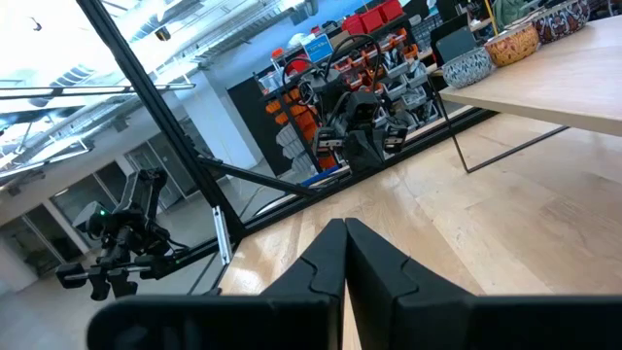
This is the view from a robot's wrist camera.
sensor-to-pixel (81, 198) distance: 4.93 metres
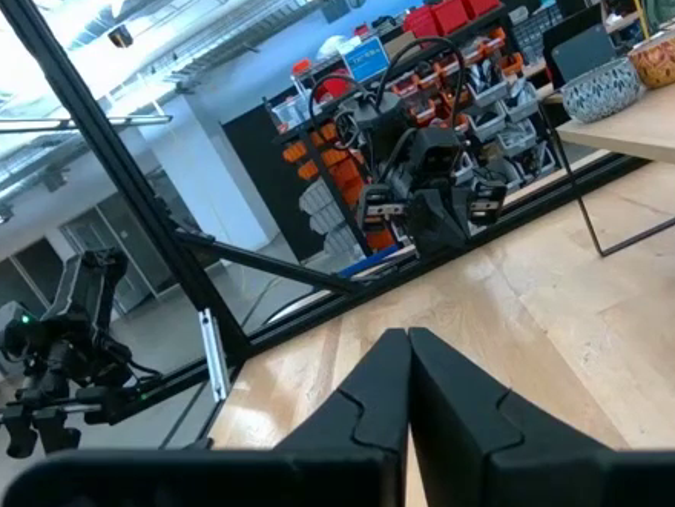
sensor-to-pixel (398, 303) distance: 0.71 metres
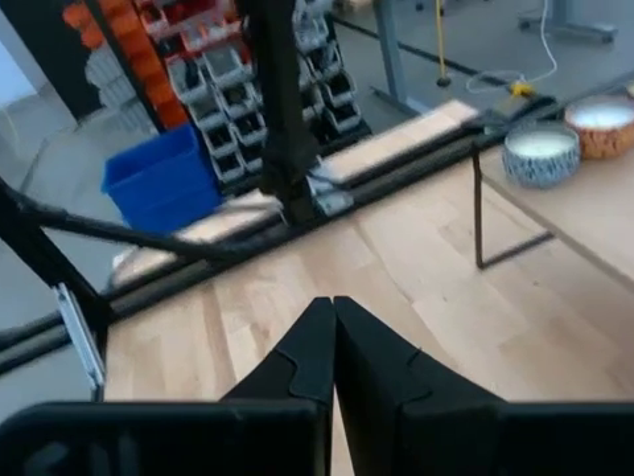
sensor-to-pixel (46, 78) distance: 4.26 metres
